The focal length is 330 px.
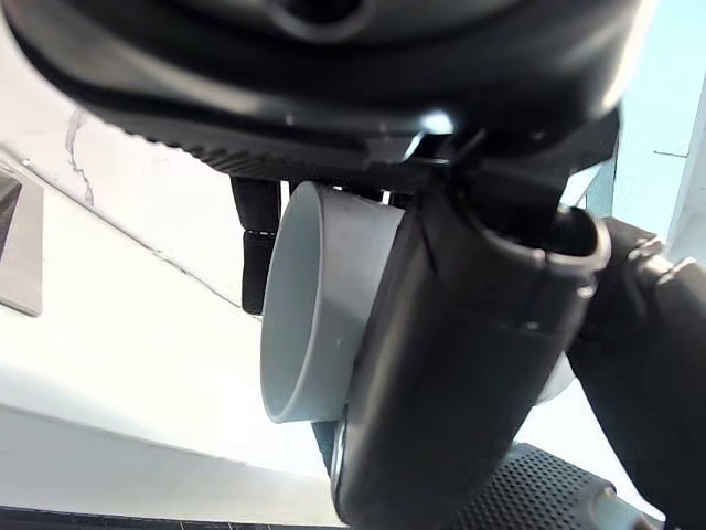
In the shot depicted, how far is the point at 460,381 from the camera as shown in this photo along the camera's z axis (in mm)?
61

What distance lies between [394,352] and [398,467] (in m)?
0.026

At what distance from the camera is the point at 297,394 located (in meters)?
0.082

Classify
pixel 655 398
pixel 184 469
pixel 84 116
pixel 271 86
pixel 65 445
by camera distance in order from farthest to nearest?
1. pixel 84 116
2. pixel 184 469
3. pixel 65 445
4. pixel 655 398
5. pixel 271 86

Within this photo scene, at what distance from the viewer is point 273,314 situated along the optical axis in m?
0.130

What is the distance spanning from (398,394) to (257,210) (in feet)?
0.331

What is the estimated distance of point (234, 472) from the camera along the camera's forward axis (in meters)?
0.176

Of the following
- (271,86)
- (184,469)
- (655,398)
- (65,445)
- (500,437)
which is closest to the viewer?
(271,86)

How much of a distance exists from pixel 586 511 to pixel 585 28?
0.144 metres

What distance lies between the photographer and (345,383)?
8.2cm

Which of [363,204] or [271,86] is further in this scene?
[363,204]

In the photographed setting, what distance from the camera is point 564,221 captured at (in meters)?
0.061

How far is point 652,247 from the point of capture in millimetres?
96

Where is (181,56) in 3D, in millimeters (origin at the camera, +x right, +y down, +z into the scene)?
(-24, -28, 43)

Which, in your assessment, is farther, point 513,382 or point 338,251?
point 338,251

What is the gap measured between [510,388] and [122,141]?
2.086ft

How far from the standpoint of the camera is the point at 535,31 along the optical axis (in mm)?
40

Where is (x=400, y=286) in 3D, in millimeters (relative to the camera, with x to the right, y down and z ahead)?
(6, 2, 62)

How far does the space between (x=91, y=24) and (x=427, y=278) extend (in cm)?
5.6

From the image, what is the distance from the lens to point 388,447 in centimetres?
6.9

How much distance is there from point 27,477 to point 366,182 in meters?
0.155

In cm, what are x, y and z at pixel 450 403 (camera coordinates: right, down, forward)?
(1.5, 2.4, 6.3)

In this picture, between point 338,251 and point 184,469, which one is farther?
point 184,469
